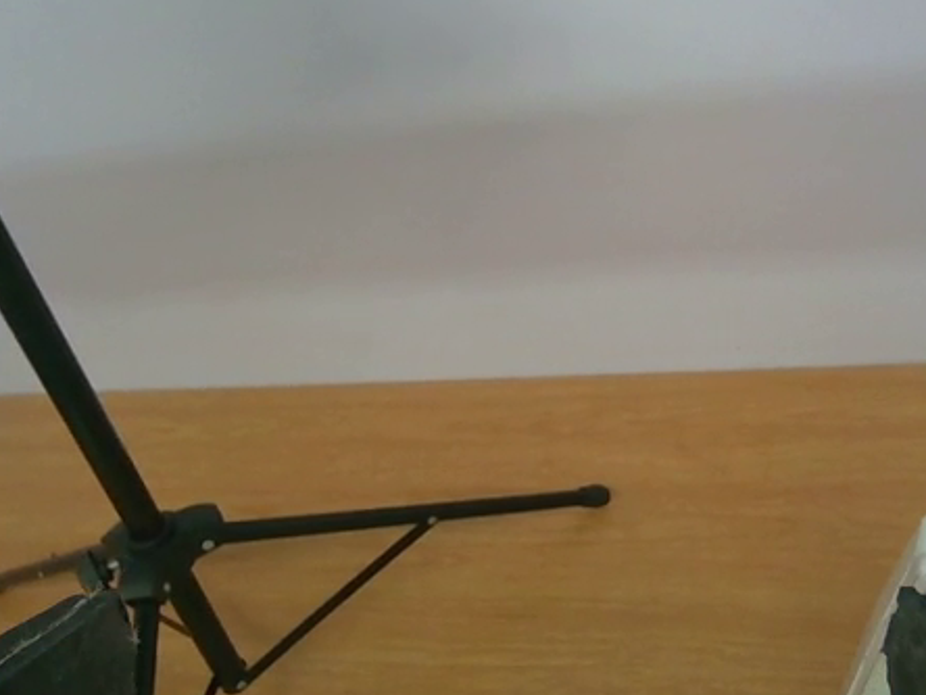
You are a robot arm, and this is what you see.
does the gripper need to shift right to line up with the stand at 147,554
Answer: no
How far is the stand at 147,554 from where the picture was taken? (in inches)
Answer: 17.0 in
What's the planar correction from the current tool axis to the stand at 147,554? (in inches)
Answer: left: 7.5 in; down: 8.4 in
